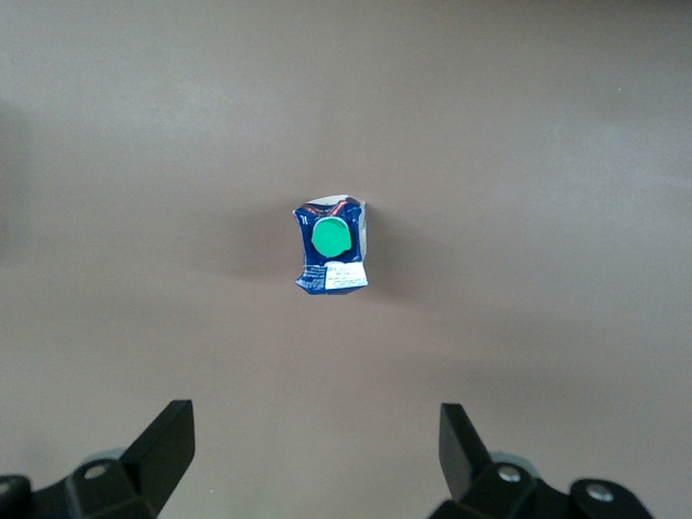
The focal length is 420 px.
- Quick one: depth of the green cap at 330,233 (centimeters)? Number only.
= 35.3
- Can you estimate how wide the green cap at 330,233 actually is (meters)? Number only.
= 0.033
